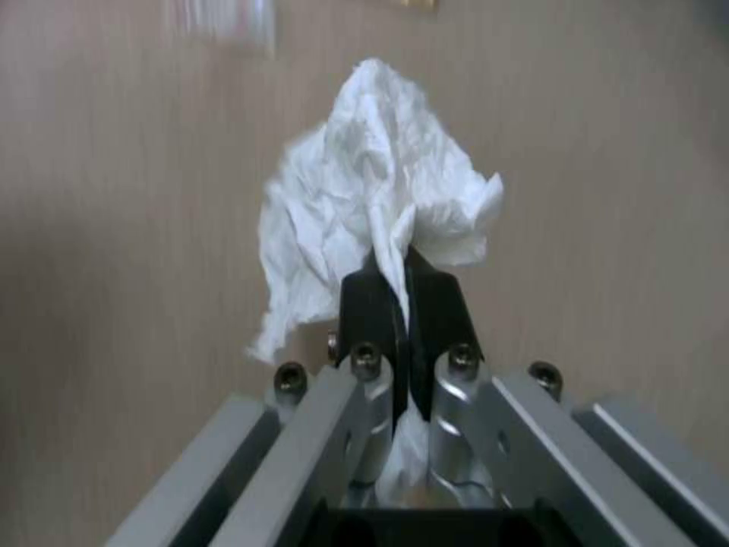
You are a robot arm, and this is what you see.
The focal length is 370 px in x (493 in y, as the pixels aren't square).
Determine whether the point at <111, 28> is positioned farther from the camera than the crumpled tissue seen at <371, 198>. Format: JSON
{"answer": true}
